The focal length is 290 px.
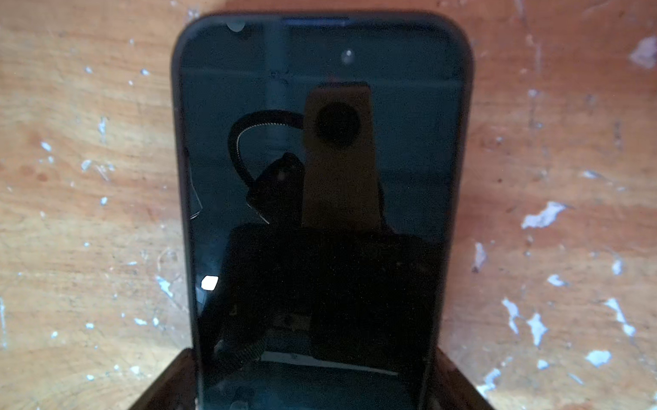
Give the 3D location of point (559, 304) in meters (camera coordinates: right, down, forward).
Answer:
(0.072, 0.029, 0.096)

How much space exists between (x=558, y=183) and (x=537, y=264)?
2.4cm

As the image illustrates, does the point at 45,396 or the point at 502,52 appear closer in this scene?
the point at 502,52

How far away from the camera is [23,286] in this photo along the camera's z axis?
0.101 m

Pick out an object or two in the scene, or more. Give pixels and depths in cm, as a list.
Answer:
- dark phone case (176,80): 7.7 cm

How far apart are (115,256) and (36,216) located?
30mm

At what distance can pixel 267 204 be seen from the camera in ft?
0.268

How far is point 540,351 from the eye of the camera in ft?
0.329

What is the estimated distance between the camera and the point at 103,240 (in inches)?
3.75

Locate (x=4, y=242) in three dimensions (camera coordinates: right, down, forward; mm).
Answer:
(-117, 13, 97)

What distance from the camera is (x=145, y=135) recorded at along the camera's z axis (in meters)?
0.086

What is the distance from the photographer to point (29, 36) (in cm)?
7.9

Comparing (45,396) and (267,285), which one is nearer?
(267,285)

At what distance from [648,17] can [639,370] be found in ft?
0.323

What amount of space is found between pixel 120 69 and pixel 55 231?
0.193 ft

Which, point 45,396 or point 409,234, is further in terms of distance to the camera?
point 45,396

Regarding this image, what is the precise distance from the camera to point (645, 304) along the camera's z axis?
0.095m

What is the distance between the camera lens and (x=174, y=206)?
0.091m
